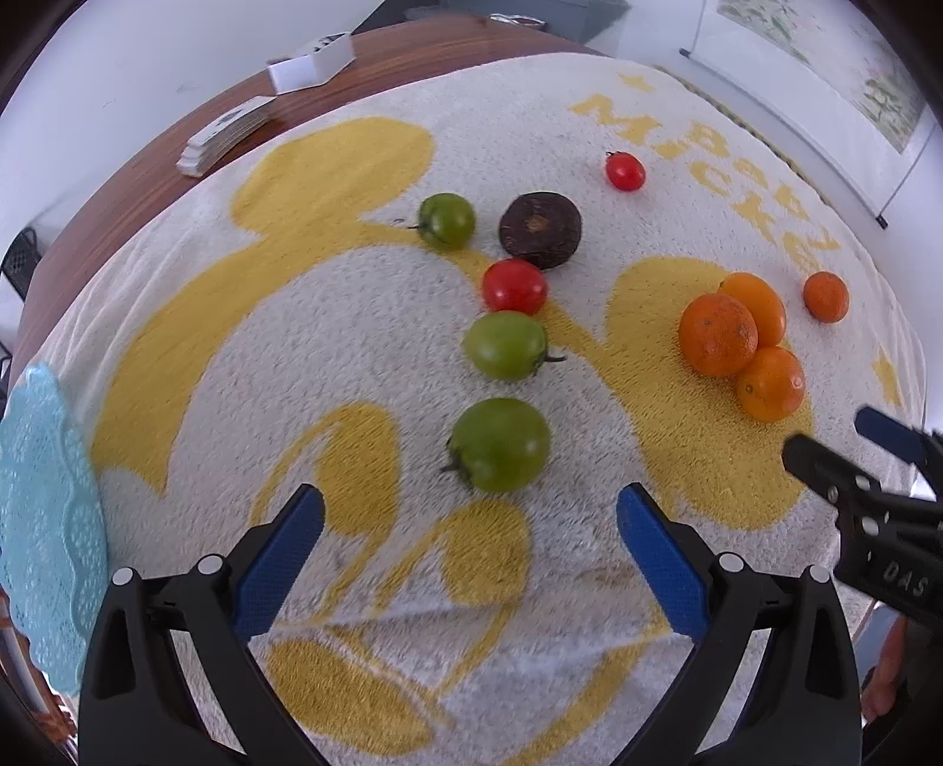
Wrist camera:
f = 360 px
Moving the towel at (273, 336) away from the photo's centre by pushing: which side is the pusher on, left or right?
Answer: right
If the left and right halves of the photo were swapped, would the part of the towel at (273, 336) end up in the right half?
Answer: yes
